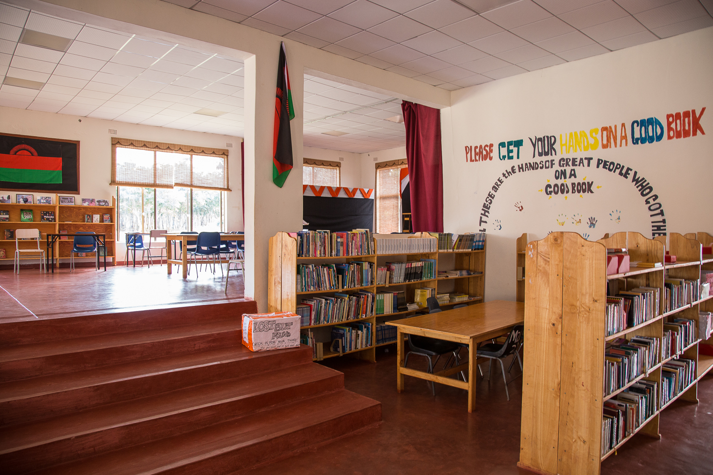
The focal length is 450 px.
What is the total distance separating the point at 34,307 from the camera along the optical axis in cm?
442

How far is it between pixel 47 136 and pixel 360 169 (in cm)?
808

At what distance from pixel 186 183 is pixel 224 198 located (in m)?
1.04

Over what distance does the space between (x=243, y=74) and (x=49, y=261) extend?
21.5 ft

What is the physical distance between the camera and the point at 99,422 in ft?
9.84

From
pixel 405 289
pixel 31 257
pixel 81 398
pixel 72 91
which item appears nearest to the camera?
pixel 81 398

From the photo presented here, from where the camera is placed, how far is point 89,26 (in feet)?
17.1

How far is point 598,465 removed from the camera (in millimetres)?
2672

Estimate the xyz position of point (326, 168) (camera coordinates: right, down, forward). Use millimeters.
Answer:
(-889, -2069, 13383)

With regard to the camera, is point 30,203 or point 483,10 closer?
point 483,10

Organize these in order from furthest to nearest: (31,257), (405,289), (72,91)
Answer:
(31,257) > (72,91) > (405,289)

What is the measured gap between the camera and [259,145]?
498 centimetres

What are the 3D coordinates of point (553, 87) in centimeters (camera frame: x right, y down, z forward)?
(265, -203, 604)

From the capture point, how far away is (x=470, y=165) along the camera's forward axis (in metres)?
6.96

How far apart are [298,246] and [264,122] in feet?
4.78

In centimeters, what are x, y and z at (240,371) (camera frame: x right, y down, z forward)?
(-103, 119, 396)

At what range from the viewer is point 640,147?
5305mm

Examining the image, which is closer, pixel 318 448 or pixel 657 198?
pixel 318 448

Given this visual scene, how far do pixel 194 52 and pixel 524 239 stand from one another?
512cm

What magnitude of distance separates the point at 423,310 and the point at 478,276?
1239 mm

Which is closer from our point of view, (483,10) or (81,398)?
(81,398)

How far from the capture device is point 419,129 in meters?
7.46

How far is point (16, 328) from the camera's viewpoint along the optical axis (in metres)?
3.64
